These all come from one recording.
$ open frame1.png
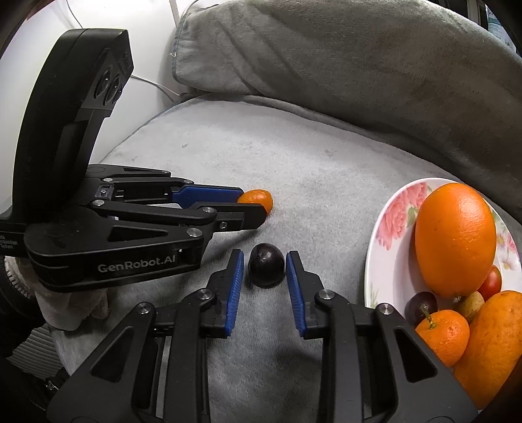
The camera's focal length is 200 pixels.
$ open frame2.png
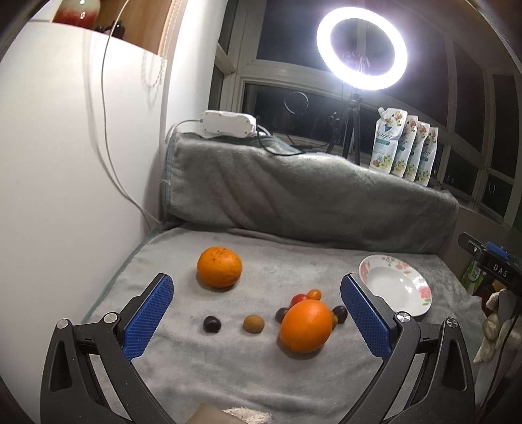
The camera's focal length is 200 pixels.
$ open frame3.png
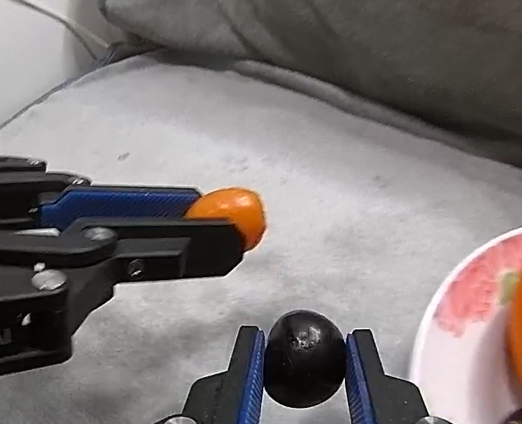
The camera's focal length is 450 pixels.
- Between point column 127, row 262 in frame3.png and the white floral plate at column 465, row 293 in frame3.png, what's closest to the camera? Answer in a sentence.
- That would be point column 127, row 262 in frame3.png.
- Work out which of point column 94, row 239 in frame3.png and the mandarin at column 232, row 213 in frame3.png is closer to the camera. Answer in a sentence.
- Point column 94, row 239 in frame3.png is nearer.
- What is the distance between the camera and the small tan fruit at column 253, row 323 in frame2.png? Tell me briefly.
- 235 mm or so.
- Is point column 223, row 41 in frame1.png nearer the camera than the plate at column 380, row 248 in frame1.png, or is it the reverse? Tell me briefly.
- Going with the plate at column 380, row 248 in frame1.png.
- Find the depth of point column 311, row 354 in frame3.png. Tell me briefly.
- Maybe 113 mm.
